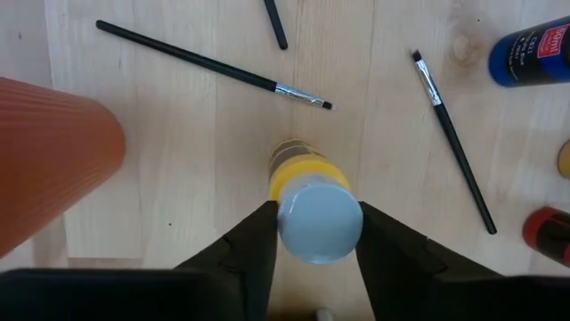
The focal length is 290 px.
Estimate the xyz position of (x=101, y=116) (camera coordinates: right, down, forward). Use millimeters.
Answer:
(-101, -26, 155)

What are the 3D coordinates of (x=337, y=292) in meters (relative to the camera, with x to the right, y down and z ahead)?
(0.035, 0.092, 0.206)

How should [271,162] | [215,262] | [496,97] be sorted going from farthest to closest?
[496,97] → [271,162] → [215,262]

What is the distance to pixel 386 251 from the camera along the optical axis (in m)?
0.076

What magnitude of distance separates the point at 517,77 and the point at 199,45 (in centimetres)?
18.9

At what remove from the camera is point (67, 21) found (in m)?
0.161

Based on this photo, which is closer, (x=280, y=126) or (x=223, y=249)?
(x=223, y=249)

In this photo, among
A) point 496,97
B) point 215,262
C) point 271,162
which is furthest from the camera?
point 496,97

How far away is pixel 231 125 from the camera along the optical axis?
0.179 metres

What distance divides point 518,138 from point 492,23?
0.079 m

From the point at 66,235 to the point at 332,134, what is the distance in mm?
183

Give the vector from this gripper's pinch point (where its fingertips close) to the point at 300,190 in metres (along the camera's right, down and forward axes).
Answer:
(-0.006, -0.011, -0.020)

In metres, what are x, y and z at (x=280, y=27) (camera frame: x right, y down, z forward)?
(-0.004, -0.079, 0.167)

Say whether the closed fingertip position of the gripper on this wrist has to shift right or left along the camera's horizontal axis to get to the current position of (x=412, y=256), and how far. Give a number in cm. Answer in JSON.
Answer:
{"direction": "right", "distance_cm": 1.8}

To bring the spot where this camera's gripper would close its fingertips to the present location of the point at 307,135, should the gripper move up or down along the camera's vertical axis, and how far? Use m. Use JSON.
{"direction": "up", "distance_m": 0.036}

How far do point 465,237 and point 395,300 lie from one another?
0.170 metres

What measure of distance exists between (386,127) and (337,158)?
3.8cm

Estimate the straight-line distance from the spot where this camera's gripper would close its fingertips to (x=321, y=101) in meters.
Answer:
0.090

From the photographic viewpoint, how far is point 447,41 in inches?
7.11

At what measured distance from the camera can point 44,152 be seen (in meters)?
0.099

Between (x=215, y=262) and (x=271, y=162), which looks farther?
(x=271, y=162)

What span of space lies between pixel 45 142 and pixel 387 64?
17.7 cm

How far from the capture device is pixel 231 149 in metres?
0.182

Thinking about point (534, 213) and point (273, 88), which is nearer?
point (273, 88)

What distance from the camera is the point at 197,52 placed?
0.557ft

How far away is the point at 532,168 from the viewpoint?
201 mm

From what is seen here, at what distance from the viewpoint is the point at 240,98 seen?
0.177m
